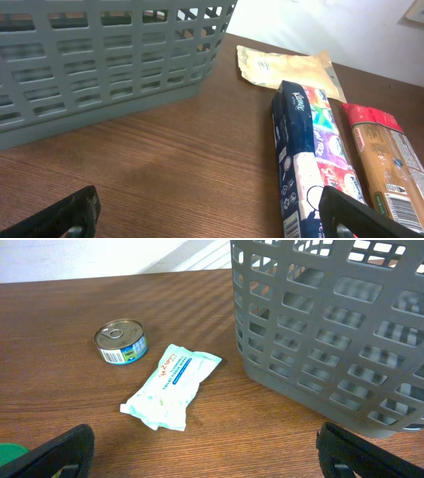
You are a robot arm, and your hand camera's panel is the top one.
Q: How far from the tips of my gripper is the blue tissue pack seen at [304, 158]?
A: about 6.9 in
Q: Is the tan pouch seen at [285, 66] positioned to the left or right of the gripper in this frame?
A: right
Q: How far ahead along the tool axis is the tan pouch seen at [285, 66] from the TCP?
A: about 16.2 in
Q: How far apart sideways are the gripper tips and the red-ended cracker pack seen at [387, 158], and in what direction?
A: right by 9.8 in
